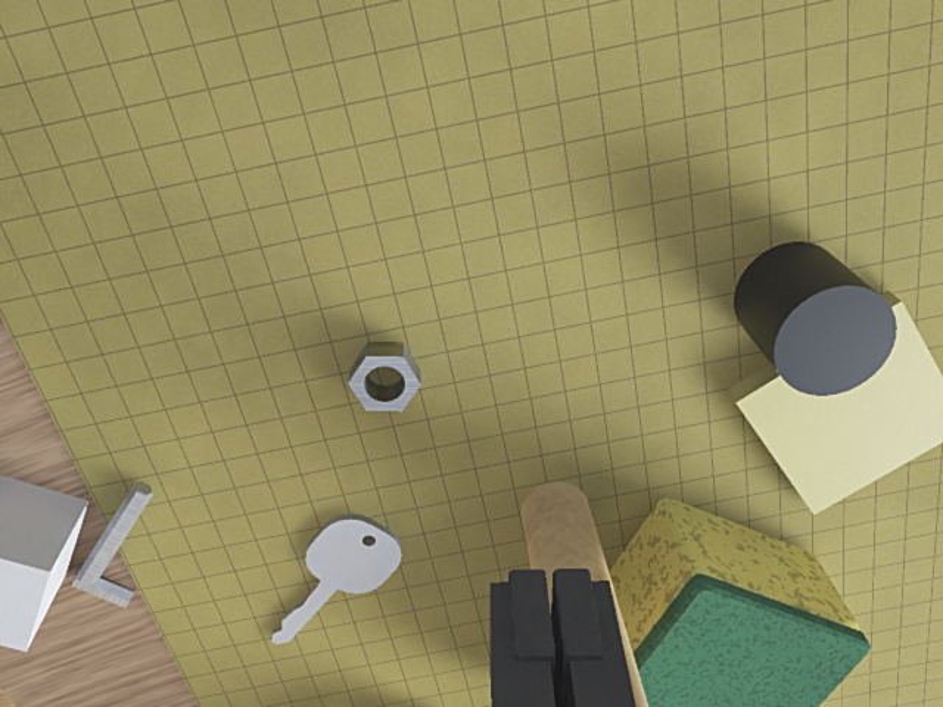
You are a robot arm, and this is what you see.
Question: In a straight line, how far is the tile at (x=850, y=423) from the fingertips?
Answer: 14.4 cm.

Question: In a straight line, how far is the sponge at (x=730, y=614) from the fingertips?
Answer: 11.4 cm.

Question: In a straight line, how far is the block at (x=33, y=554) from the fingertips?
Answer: 15.3 cm.

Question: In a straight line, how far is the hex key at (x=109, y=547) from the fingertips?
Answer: 16.2 cm.

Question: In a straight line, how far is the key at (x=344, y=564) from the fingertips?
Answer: 13.7 cm.

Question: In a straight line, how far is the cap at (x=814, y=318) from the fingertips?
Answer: 10.6 cm.

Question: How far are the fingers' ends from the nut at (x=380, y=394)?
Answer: 10.8 cm.

